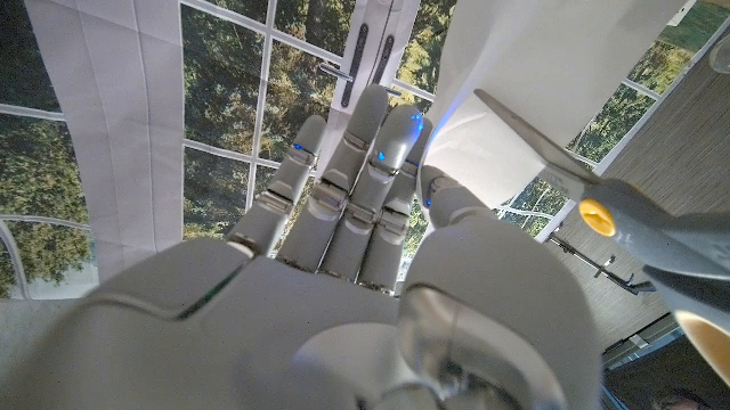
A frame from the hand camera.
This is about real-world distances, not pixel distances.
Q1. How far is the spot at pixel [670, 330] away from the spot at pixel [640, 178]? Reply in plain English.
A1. About 0.80 m apart.

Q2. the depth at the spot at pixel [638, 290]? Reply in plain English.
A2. Close to 1.39 m.

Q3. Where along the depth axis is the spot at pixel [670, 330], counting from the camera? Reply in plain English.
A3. 1.38 m or so.

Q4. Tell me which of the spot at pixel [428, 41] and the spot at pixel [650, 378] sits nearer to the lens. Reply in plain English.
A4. The spot at pixel [428, 41] is in front.

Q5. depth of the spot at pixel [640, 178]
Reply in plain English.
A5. Maybe 1.28 m.

